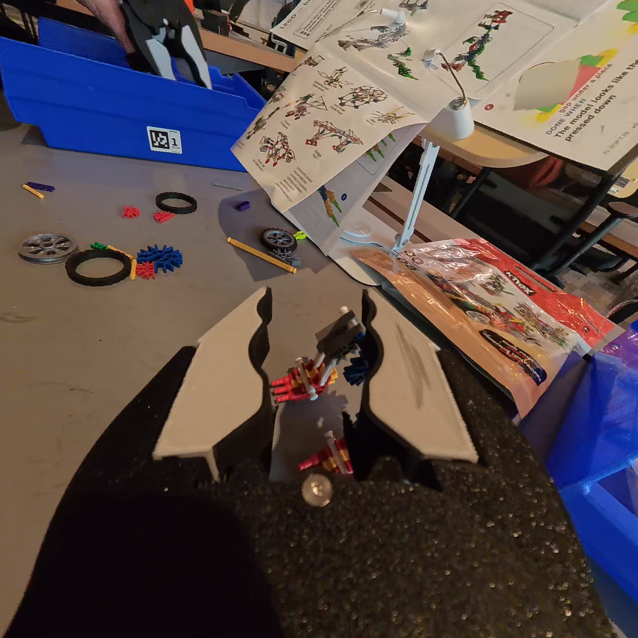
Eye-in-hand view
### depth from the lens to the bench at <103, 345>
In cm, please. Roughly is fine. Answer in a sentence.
The bench at <103, 345> sits about 19 cm away.

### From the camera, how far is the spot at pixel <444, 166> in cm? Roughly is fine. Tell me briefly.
Close to 179 cm.

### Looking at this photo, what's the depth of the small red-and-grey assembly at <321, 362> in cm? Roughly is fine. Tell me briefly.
About 19 cm.

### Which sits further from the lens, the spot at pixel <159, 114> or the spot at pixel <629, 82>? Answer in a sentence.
The spot at pixel <159, 114> is the more distant one.

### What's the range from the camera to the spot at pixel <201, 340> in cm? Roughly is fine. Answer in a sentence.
It's roughly 10 cm from the lens.

